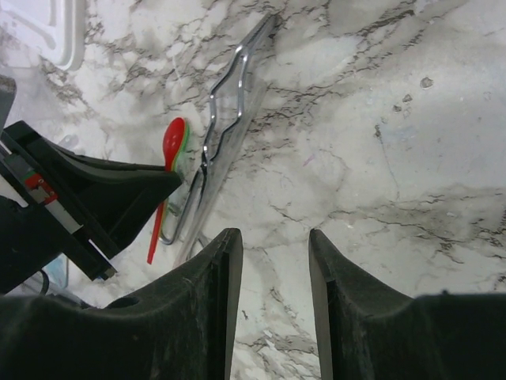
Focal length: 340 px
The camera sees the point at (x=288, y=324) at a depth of 0.267 meters.
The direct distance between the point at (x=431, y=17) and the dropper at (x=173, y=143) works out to 0.212 meters.
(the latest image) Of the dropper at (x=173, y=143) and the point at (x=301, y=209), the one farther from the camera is the dropper at (x=173, y=143).
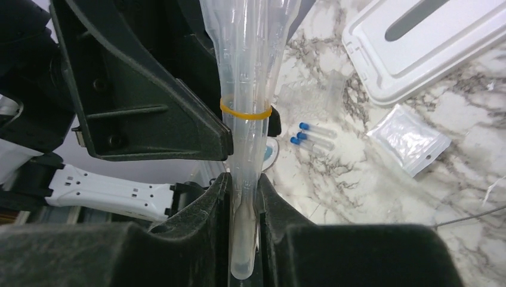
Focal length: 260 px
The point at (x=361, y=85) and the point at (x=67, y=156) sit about 0.731 meters from each other.
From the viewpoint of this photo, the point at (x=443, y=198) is 0.283 meters away.
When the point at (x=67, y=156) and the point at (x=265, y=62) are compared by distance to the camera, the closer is the point at (x=265, y=62).
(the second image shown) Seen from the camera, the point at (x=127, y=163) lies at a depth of 0.754 meters.
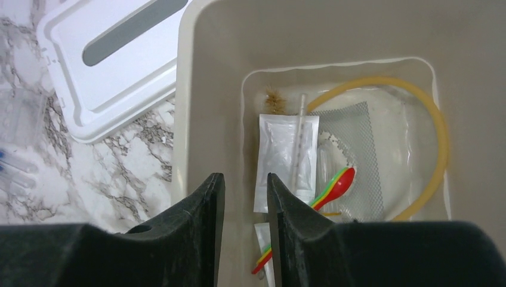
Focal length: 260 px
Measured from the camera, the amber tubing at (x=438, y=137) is 0.221 meters away.
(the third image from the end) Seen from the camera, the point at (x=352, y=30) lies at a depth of 0.185 meters.
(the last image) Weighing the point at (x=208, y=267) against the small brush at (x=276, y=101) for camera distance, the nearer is the point at (x=208, y=267).
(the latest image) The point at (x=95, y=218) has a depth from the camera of 0.333 meters.
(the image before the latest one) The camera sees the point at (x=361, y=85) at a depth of 0.429 meters.
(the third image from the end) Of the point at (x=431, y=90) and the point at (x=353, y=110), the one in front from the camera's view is the point at (x=431, y=90).
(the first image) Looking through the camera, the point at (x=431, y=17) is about 0.158 meters away.
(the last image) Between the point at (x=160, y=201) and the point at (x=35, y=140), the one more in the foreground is the point at (x=160, y=201).
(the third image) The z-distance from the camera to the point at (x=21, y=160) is 0.370 meters.
